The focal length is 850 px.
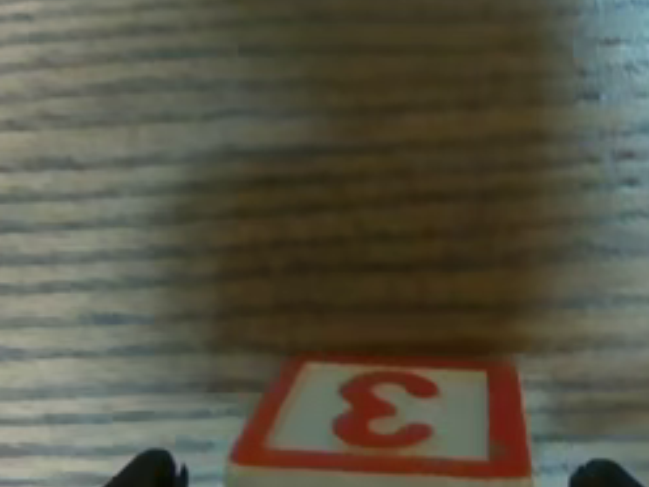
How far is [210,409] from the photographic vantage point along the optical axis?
115mm

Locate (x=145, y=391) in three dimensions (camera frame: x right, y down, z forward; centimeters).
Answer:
(-2.3, 1.9, 11.6)

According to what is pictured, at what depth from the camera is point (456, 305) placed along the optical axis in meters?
0.106

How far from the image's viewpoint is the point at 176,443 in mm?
117

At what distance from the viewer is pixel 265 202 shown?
0.107 metres

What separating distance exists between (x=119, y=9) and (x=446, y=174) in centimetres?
4.5

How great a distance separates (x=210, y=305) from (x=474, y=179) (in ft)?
0.123

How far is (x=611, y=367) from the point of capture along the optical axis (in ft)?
0.344

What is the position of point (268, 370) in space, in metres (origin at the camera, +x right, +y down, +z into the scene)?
(-0.007, 0.016, 0.112)

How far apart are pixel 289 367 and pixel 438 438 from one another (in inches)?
0.97

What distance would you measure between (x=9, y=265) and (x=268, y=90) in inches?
1.64

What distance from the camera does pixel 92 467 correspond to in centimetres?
12.0

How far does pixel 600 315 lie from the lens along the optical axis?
0.104m

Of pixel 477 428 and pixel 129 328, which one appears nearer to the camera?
pixel 477 428

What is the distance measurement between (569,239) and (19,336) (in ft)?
0.238

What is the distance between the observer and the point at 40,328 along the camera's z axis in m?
0.116

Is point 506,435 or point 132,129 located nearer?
point 506,435

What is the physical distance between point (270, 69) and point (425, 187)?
0.024 metres

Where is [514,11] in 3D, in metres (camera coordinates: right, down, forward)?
(0.022, -0.027, 0.097)

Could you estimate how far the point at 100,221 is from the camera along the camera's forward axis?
11.1 centimetres
